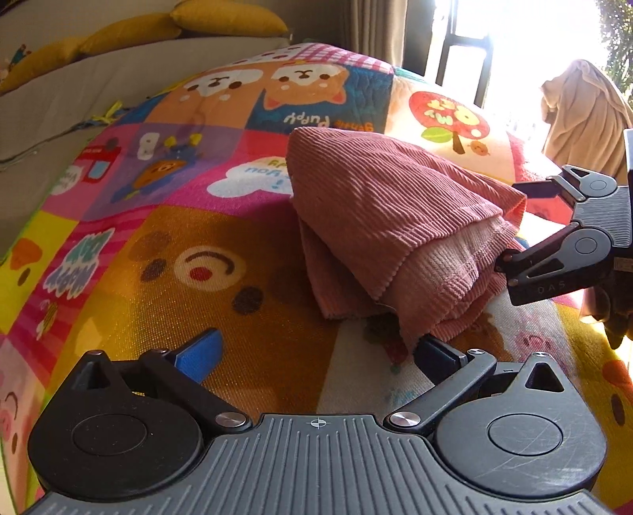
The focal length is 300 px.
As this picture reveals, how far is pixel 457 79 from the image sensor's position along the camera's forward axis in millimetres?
2329

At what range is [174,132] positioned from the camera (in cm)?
39.1

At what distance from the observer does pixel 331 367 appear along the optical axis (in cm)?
15.2

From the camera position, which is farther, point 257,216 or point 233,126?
point 233,126

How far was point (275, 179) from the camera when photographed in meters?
0.30

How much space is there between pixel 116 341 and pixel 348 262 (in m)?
0.15

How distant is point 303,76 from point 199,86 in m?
0.18

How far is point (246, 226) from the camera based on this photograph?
0.760 feet

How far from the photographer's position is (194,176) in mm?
305

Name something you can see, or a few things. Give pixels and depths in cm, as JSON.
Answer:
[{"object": "folded pink garment", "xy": [387, 222], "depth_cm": 16.0}, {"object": "cartoon-print mat", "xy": [165, 253], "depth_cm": 20.3}]

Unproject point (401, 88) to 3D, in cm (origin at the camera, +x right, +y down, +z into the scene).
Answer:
(13.8, -27.9, 40.2)

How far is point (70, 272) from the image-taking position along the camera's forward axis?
0.24 metres

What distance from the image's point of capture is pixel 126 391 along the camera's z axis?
0.207 feet

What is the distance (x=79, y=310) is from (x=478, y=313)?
0.990ft

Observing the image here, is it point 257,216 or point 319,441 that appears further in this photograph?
point 257,216

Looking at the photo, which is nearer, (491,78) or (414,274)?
(414,274)

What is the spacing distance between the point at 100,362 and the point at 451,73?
3357 mm

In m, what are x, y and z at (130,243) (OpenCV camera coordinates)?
(-0.161, -0.016, 0.220)
